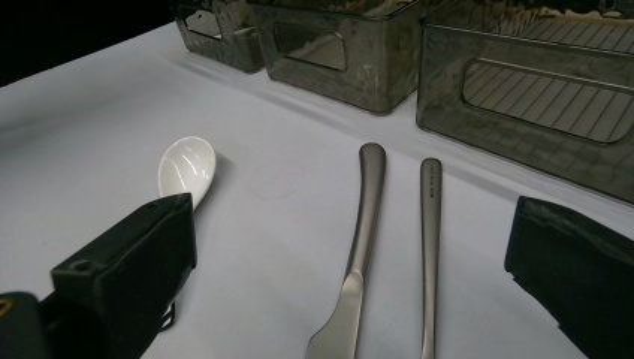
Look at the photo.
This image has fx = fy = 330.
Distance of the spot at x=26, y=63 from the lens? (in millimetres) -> 480 millimetres
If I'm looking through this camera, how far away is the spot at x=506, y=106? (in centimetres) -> 24.7 centimetres
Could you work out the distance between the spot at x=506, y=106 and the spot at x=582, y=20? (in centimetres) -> 19.3 centimetres
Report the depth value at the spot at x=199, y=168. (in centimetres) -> 22.8 centimetres
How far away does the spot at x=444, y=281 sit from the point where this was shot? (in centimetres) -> 15.6 centimetres
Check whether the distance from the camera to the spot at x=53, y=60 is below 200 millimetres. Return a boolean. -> False
